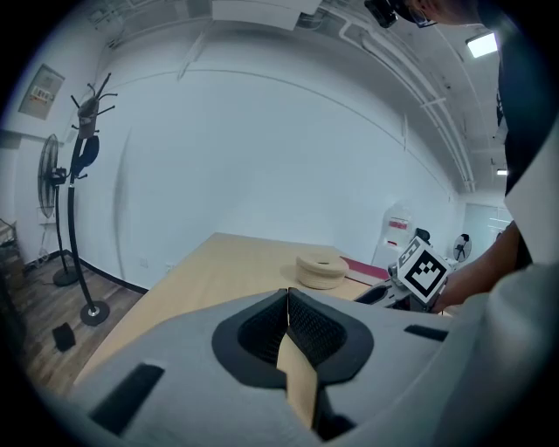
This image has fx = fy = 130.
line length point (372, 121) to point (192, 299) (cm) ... 194.0
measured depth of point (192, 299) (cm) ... 27.0
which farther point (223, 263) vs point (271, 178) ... point (271, 178)
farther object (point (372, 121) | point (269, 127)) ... point (372, 121)
